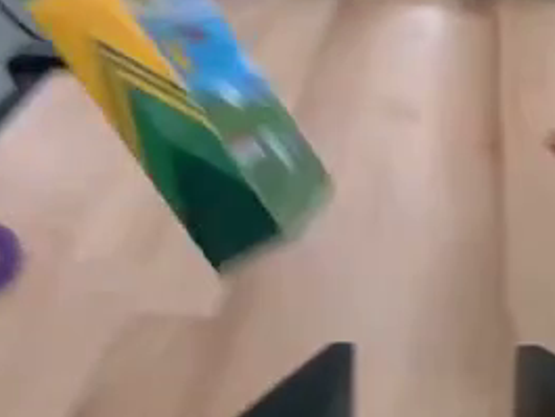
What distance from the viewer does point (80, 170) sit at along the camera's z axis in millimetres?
441

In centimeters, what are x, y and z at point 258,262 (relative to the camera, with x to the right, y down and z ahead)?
(-0.9, 2.8, 35.7)

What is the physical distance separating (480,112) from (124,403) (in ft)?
0.935

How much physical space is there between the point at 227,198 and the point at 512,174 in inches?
9.12

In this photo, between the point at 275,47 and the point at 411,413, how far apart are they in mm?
345

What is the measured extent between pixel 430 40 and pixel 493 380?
0.320m

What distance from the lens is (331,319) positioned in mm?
319

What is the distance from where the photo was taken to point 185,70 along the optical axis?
0.215m

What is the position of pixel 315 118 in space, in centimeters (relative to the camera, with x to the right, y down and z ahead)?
(2.6, -5.9, 45.6)

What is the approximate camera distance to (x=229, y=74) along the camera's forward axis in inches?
9.38

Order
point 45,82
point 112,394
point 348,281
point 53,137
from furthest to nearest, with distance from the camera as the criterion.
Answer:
point 45,82, point 53,137, point 348,281, point 112,394

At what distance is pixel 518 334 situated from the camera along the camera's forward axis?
296mm

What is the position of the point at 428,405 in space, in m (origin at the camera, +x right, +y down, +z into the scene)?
(0.063, 0.083, 0.275)

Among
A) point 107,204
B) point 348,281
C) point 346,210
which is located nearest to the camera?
point 348,281

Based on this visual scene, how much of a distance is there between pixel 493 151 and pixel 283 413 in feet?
1.175

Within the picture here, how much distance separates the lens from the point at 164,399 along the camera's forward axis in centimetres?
29.8

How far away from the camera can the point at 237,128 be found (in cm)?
22.3

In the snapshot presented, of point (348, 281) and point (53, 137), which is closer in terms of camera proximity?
point (348, 281)

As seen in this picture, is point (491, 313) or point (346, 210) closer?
point (491, 313)

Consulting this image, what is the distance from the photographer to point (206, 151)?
20.9 centimetres

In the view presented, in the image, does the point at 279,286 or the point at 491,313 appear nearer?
the point at 491,313

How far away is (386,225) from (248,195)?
0.170 meters

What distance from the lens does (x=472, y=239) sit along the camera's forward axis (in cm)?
34.8
